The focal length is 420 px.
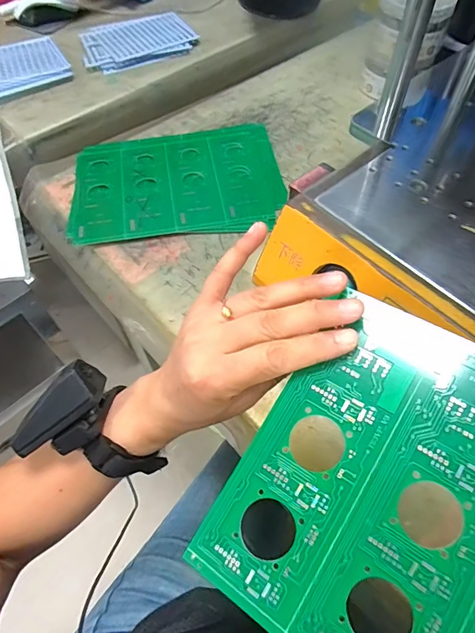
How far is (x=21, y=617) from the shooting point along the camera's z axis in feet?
2.659

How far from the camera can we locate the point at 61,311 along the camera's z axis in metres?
1.430

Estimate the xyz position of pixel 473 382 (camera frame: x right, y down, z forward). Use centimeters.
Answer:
(11.8, 3.3, 21.0)

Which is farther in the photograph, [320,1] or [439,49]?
[320,1]

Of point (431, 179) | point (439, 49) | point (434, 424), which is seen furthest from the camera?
point (439, 49)

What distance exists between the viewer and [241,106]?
2.145 ft

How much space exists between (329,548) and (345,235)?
259 millimetres

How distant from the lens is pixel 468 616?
0.587ft

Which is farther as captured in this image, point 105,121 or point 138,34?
point 138,34

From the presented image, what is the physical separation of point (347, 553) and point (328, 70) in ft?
2.413

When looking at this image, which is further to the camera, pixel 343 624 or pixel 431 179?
pixel 431 179

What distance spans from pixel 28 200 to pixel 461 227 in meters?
0.536

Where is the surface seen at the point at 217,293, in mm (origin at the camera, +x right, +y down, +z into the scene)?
(-13, -15, 267)

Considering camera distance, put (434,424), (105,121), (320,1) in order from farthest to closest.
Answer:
(320,1) → (105,121) → (434,424)

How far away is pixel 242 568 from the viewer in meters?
0.207

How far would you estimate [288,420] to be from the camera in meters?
0.226

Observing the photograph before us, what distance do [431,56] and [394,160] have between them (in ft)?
0.942

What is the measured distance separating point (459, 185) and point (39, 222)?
509 mm

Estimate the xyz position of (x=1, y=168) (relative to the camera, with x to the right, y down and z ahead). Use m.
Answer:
(-0.336, -0.211, 0.597)

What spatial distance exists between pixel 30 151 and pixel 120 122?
0.513 ft

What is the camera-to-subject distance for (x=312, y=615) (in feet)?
0.631

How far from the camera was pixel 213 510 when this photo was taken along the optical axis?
0.219 metres

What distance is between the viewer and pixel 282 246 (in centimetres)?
41.2
